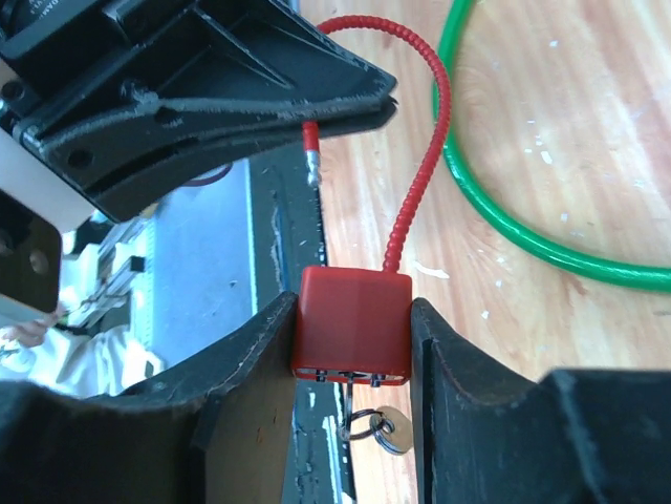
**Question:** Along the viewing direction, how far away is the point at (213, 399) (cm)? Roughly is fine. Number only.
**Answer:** 7

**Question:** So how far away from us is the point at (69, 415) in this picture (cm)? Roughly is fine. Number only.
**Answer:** 4

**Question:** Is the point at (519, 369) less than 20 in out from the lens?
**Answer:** Yes.

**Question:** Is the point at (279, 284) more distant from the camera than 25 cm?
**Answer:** Yes.

